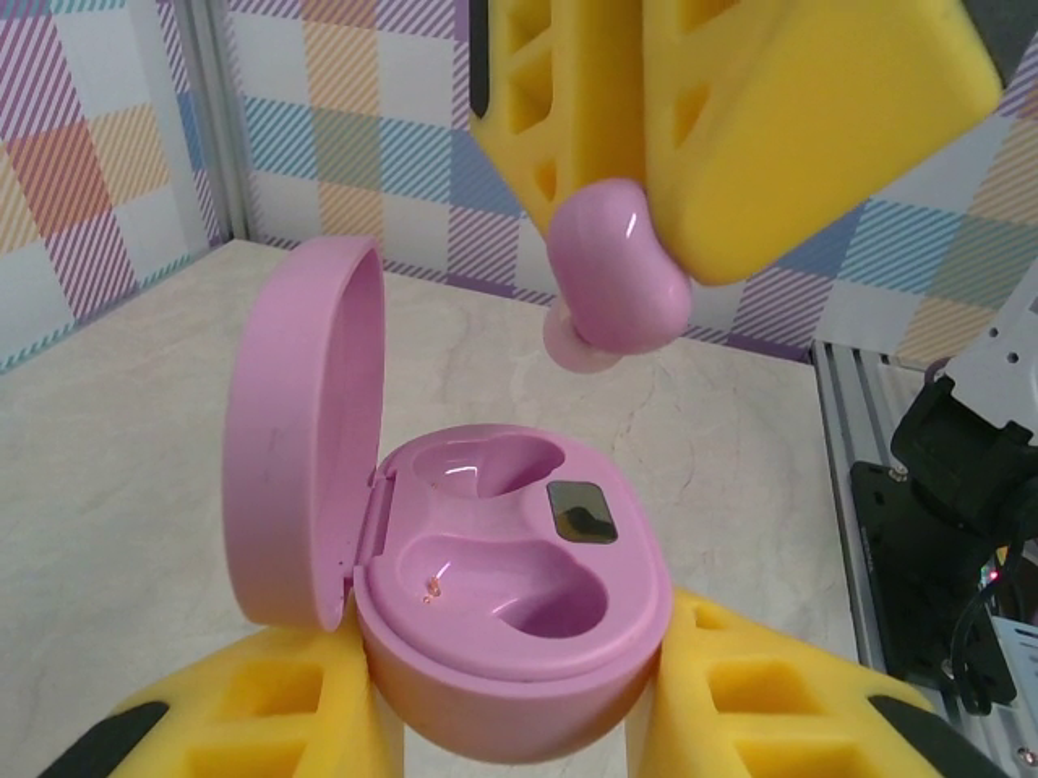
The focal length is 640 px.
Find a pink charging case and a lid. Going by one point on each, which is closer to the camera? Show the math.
Pink charging case: pixel (498, 559), depth ≈ 8.2 cm
Lid: pixel (304, 406), depth ≈ 5.4 cm
Compare the depths: 5.4 < 8.2
Answer: lid
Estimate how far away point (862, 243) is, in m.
0.649
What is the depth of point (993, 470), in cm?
35.3
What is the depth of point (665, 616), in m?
0.072
